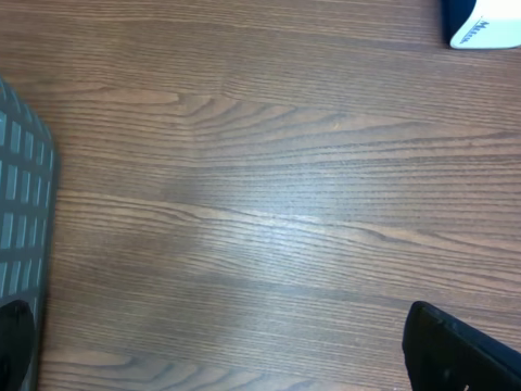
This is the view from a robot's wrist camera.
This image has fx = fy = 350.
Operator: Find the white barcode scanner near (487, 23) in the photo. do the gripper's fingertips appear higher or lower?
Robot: In the photo, the gripper's fingertips appear lower than the white barcode scanner near (487, 23).
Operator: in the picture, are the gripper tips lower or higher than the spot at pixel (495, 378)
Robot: The gripper tips are higher in the picture.
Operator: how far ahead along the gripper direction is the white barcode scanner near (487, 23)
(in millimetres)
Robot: Approx. 324 millimetres.
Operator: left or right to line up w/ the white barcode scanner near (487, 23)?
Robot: Right, judging by the image.
